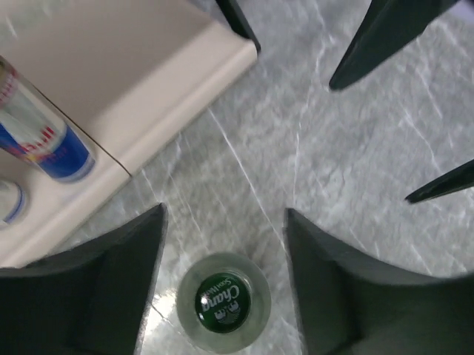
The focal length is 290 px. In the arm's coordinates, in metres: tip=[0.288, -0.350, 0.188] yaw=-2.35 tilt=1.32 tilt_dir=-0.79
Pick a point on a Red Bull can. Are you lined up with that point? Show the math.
Red Bull can: at (35, 134)
Going straight down, the gripper lands at: (224, 264)
Error right in the picture ≈ -0.149 m
Error up in the picture ≈ 0.075 m
Picture right, in the arm's axes = (cos(yaw), sin(yaw)) = (cos(-2.35), sin(-2.35)) = (-0.703, -0.711)
Picture up, in the arm's axes = (-sin(yaw), cos(yaw)) = (0.711, -0.703)
Move = error right × picture right + error up × picture up = -0.149 × (-0.703, -0.711) + 0.075 × (0.711, -0.703) = (0.158, 0.053) m
Target = tip + move = (0.288, -0.350) + (0.158, 0.053) = (0.446, -0.297) m
Distance to move = √(0.158² + 0.053²) = 0.167 m
Lined up (within 0.02 m)? 0.167 ≥ 0.02, so no
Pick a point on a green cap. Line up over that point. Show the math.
Green cap: at (223, 295)
Going straight down, the gripper lands at: (224, 264)
Error right in the picture ≈ 0.000 m
Error up in the picture ≈ -0.039 m
Picture right, in the arm's axes = (cos(yaw), sin(yaw)) = (cos(-2.35), sin(-2.35)) = (-0.703, -0.711)
Picture up, in the arm's axes = (-sin(yaw), cos(yaw)) = (0.711, -0.703)
Move = error right × picture right + error up × picture up = 0.000 × (-0.703, -0.711) + (-0.039) × (0.711, -0.703) = (-0.028, 0.027) m
Target = tip + move = (0.288, -0.350) + (-0.028, 0.027) = (0.260, -0.323) m
Distance to move = √((-0.028)² + 0.027²) = 0.039 m
Lined up before moving (within 0.02 m)? 0.039 ≥ 0.02, so no
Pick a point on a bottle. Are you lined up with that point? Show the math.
Bottle: at (12, 194)
Going straight down, the gripper lands at: (224, 264)
Error right in the picture ≈ -0.203 m
Error up in the picture ≈ 0.052 m
Picture right, in the arm's axes = (cos(yaw), sin(yaw)) = (cos(-2.35), sin(-2.35)) = (-0.703, -0.711)
Picture up, in the arm's axes = (-sin(yaw), cos(yaw)) = (0.711, -0.703)
Move = error right × picture right + error up × picture up = -0.203 × (-0.703, -0.711) + 0.052 × (0.711, -0.703) = (0.180, 0.108) m
Target = tip + move = (0.288, -0.350) + (0.180, 0.108) = (0.468, -0.242) m
Distance to move = √(0.180² + 0.108²) = 0.210 m
Lined up (within 0.02 m)? 0.210 ≥ 0.02, so no
